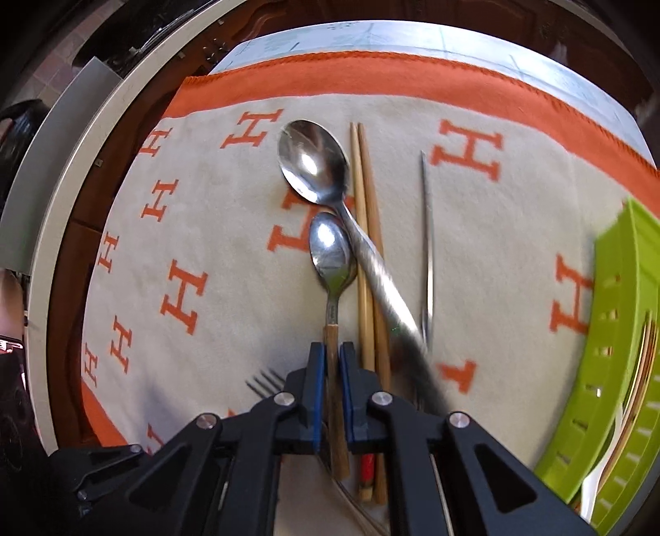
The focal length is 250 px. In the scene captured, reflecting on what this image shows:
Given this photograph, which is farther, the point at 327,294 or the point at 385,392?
the point at 327,294

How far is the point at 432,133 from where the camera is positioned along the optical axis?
135 millimetres

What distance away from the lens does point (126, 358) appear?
0.571 feet

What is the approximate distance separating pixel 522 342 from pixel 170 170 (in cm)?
31.6

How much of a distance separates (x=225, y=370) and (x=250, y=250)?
0.078 metres

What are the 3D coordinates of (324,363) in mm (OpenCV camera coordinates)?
(-3, 36, 110)

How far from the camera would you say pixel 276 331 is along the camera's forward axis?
0.453 feet

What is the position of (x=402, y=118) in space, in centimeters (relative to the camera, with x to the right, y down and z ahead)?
(5.0, -11.4, 14.3)

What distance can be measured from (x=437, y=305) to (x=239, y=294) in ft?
0.372

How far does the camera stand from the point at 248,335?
142 mm

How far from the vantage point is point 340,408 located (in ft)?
0.364

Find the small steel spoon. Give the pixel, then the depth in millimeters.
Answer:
(333,251), 130 millimeters

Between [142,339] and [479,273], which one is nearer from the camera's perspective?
[479,273]

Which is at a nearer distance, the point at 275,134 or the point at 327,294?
the point at 327,294

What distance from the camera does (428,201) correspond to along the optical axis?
0.127 meters

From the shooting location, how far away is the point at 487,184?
0.395 feet

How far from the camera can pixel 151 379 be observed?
16.0 centimetres

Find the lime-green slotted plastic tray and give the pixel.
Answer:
[619, 330]

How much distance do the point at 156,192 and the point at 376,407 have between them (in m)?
0.265
